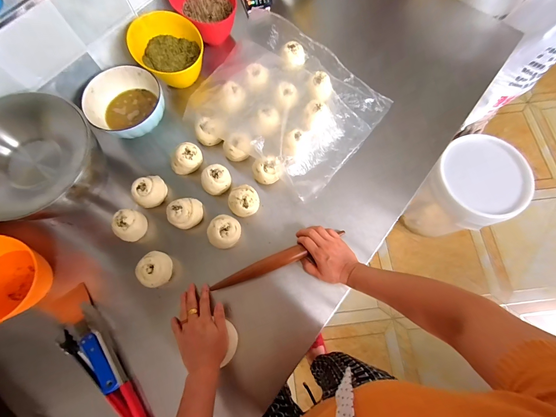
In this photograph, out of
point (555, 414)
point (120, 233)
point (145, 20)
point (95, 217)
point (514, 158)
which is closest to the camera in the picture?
point (555, 414)

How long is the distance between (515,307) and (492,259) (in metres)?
0.24

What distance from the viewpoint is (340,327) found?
1222 millimetres

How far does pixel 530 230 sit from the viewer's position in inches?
52.53

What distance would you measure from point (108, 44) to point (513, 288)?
1.88 metres

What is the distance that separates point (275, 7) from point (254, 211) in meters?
0.72

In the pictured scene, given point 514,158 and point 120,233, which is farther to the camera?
point 514,158

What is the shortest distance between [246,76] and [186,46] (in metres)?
0.18

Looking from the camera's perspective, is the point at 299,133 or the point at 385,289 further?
the point at 299,133

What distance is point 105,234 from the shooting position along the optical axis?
70.9 cm

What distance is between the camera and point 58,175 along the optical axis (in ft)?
1.89

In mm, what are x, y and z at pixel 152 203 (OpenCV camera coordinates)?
(-280, -11, 597)

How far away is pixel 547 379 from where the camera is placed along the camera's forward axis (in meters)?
0.22

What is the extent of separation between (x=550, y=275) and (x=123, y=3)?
201.2 centimetres

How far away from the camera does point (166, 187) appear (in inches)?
24.57

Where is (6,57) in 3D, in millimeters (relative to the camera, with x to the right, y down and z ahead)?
(-526, -292, 520)

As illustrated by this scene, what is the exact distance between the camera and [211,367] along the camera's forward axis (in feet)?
1.49

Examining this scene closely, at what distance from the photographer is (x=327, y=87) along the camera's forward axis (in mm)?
668

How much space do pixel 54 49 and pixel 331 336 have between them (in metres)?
1.34

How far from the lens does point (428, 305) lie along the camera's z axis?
388mm

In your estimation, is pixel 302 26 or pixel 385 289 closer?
pixel 385 289

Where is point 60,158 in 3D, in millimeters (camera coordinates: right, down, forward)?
(-456, -106, 561)

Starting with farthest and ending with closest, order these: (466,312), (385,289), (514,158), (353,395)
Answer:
(514,158) → (385,289) → (466,312) → (353,395)
